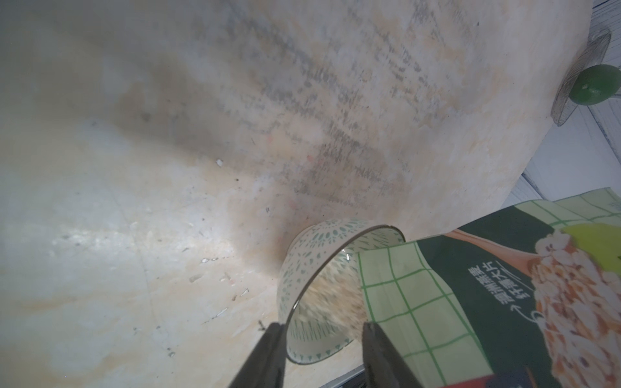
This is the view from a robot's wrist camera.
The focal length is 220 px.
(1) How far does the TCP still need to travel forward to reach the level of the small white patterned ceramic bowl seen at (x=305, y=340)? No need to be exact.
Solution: 2 inches.
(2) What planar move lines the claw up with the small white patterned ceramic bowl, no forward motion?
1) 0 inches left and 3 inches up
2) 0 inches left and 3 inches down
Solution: 2
